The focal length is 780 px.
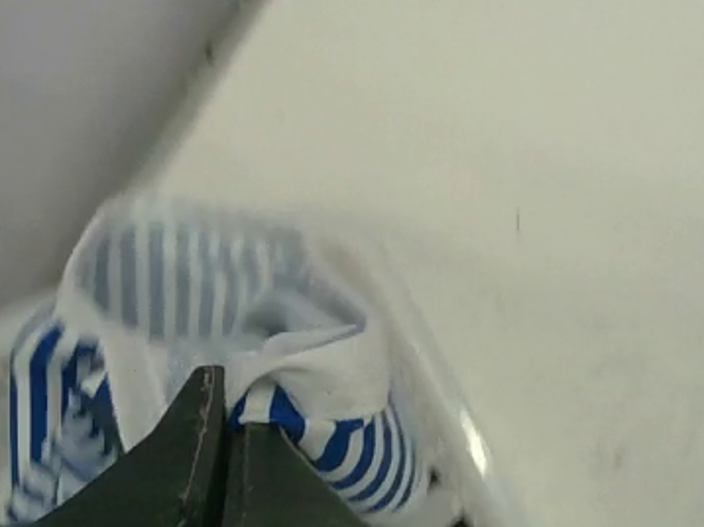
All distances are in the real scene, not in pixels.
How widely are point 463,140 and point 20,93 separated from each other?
0.243 m

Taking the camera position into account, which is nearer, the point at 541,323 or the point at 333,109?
the point at 541,323

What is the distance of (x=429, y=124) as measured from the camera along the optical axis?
460 millimetres

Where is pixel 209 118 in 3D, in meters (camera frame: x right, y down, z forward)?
(-0.086, -0.086, 0.461)

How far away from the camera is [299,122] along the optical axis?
460mm

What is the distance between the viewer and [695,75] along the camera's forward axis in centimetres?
47.1

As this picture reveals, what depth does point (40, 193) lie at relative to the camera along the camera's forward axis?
0.401 m

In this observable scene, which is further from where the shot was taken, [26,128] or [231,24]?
[231,24]

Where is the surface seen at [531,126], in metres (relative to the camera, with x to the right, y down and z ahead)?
(0.101, -0.077, 0.460)

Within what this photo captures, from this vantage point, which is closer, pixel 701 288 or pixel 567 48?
pixel 701 288

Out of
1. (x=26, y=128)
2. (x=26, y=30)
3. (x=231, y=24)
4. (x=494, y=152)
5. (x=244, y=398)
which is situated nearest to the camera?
(x=244, y=398)

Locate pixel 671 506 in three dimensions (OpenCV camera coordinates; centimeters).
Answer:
(15.7, 12.1, 39.6)

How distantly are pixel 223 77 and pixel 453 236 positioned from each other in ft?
0.553

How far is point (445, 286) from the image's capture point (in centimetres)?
43.0

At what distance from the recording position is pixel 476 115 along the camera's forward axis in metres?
0.462

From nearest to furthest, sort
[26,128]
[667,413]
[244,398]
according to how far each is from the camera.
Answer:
[244,398] → [26,128] → [667,413]

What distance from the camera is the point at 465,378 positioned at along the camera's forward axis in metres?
0.415

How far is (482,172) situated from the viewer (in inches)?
17.76

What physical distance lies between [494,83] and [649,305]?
15.3 centimetres

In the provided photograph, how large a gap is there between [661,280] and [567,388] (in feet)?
0.259

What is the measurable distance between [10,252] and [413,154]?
9.10 inches

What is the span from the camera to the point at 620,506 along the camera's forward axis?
1.300 ft

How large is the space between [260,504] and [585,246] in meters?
0.383
